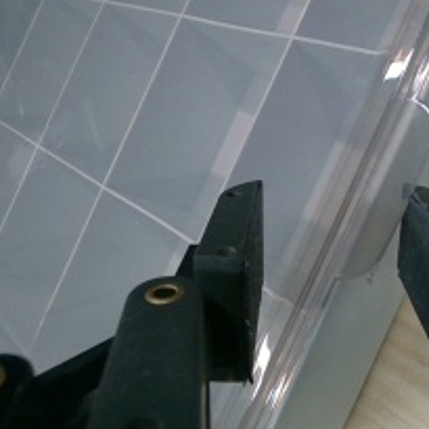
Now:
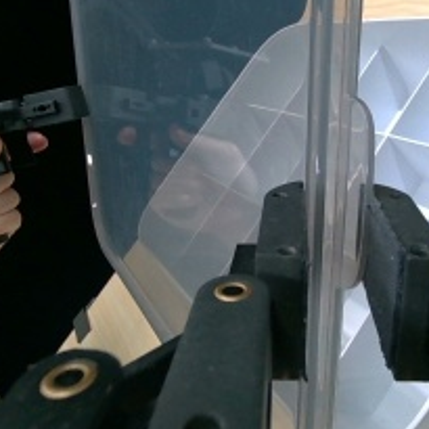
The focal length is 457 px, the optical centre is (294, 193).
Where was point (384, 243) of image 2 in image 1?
on the gripper
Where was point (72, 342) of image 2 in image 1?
out of view
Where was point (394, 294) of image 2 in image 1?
on the gripper
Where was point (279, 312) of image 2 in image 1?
on the gripper
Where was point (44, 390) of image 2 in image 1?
on the gripper
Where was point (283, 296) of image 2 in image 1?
on the gripper
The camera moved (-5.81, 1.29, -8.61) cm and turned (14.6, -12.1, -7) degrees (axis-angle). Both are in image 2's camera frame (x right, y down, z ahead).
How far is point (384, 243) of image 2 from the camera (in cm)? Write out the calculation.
Match in image 1: it moves with the camera, so can't triangulate
Depth: about 8.6 cm
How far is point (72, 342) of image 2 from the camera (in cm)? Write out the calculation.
Match in image 1: out of view, so can't triangulate
Depth: about 53.5 cm
